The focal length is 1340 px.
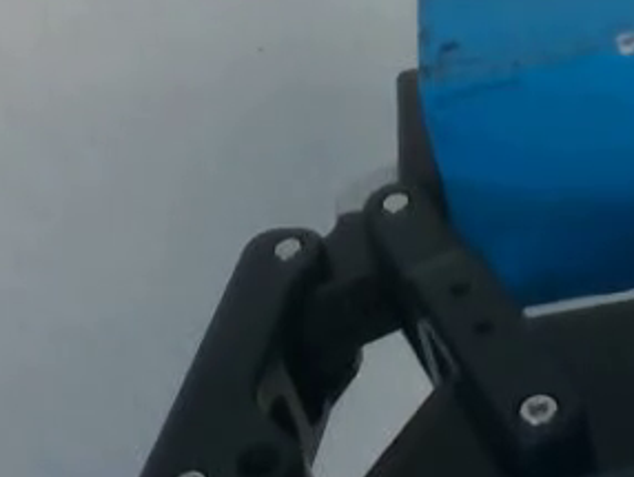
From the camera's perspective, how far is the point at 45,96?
45.2 centimetres

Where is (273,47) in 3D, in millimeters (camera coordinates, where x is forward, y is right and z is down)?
(434, -14, -61)

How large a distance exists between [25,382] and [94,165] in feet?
0.336

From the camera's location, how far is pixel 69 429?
20.89 inches

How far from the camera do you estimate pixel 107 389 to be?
20.38 inches

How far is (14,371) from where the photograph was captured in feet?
1.696

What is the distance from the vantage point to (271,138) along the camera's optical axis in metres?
0.452

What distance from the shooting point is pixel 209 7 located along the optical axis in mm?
429

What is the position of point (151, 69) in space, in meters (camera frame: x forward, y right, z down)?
(0.443, -0.053, -0.054)

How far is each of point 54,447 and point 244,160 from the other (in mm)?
155

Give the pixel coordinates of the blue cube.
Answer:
[577,125]

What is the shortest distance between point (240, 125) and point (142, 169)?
39mm

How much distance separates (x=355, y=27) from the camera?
1.403 ft

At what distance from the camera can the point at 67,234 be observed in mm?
481

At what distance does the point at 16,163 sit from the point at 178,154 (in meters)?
0.055
